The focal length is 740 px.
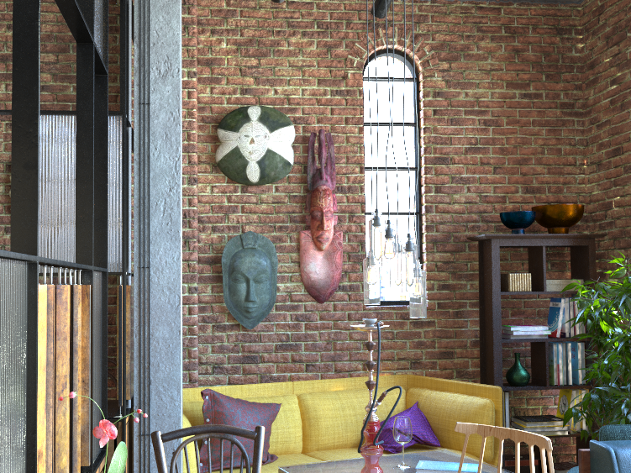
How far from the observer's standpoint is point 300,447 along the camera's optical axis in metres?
4.39

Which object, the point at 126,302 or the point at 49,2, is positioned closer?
the point at 126,302

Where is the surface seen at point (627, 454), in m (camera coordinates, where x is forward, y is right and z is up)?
(2.45, 1.01, -0.71)

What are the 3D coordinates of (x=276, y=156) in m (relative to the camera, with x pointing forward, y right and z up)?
(4.79, -0.26, 0.52)

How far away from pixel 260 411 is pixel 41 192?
1.80 meters

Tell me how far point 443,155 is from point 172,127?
233 cm

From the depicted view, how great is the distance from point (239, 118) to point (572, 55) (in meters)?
2.39

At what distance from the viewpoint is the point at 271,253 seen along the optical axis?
479 centimetres

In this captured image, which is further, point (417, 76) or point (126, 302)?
point (417, 76)

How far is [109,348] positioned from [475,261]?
8.20 ft

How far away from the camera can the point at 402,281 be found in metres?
3.34

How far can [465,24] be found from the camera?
519 cm

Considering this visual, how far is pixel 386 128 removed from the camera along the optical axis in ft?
17.0

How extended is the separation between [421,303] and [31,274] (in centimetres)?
229

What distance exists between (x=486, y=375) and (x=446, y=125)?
1.70 metres

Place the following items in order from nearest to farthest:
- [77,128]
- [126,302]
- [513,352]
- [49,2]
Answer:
[77,128]
[126,302]
[49,2]
[513,352]

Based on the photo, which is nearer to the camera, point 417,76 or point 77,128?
point 77,128

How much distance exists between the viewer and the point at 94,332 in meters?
2.25

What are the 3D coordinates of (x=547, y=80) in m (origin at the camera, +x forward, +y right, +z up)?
(5.24, 1.61, 1.09)

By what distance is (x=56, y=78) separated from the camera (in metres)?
4.73

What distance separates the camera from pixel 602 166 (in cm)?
502

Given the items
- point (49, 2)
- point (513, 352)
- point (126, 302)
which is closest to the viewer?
point (126, 302)

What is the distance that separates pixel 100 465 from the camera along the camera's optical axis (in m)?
2.26
